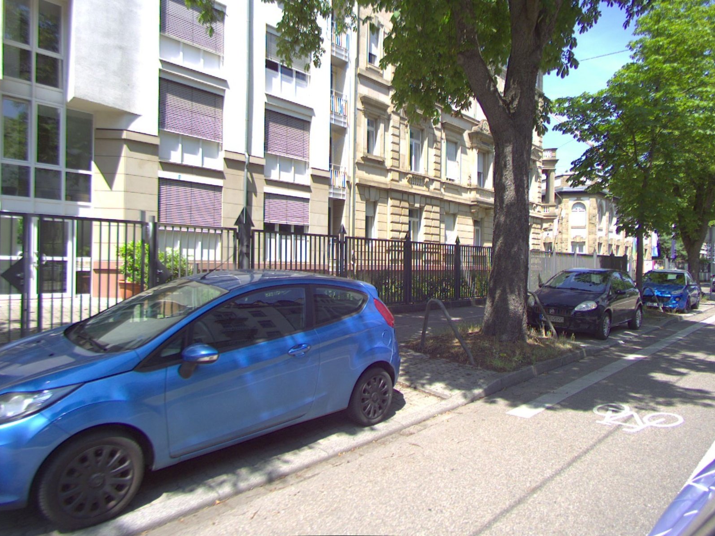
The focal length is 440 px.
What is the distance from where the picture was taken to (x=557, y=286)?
1037cm

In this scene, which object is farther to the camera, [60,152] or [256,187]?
[256,187]

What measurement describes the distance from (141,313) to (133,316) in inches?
29.6

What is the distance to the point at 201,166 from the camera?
14.3m

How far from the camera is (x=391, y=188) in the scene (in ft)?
67.9

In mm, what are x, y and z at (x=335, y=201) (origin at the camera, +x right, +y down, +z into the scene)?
(-975, -2798, 19198)

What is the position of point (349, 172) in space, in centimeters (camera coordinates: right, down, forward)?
(-37, -393, 1893)

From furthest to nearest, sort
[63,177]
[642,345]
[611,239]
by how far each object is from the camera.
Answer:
1. [611,239]
2. [63,177]
3. [642,345]

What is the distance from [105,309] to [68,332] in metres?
0.37

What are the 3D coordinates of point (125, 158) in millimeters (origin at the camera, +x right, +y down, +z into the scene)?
(-6722, -3052, 12625)

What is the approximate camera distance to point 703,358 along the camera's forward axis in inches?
300

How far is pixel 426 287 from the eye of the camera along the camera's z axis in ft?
45.3

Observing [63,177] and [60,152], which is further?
[63,177]

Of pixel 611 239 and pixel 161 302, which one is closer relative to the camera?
pixel 161 302

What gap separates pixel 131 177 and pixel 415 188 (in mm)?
12950

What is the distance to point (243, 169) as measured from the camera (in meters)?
15.3

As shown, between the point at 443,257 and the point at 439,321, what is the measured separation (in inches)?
546

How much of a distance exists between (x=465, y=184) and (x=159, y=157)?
1695cm

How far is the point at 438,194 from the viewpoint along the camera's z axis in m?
23.0

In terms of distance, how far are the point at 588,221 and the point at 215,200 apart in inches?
1438

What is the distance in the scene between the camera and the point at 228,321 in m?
4.77

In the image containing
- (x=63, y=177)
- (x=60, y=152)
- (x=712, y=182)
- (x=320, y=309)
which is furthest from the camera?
(x=712, y=182)

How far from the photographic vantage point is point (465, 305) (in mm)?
14191
